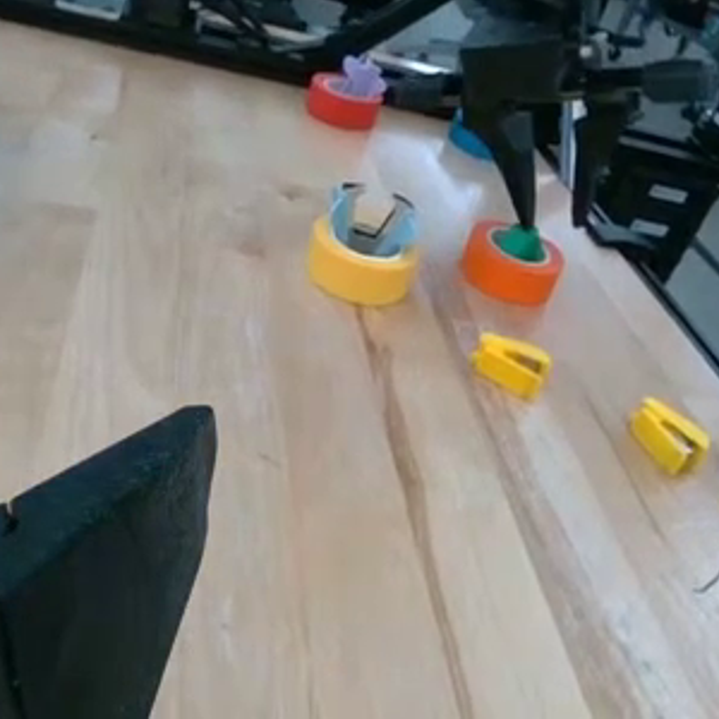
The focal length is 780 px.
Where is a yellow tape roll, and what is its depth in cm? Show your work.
Position in the image: (367, 279)
Opposite edges: (311, 248), (407, 284)
Size in the image = √((407 − 311)² + (284 − 248)²) = 103 px
Physical size ≈ 5.6 cm
Distance from the camera = focal length × physical size ÷ size in the image = 780 × 5.6 ÷ 103 = 42.4 cm
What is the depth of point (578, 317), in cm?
48.9
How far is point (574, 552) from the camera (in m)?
0.315
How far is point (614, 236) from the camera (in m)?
0.603
